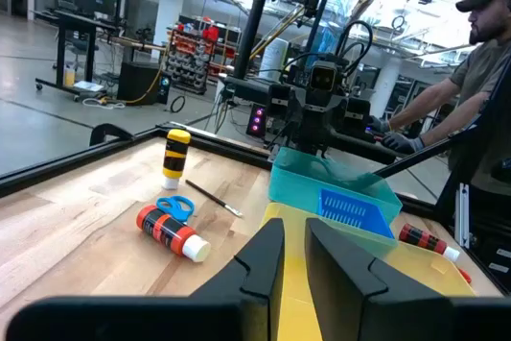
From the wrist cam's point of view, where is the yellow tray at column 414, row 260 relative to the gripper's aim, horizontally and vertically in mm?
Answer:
188 right, 195 down
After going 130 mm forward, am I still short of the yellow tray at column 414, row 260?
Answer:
yes
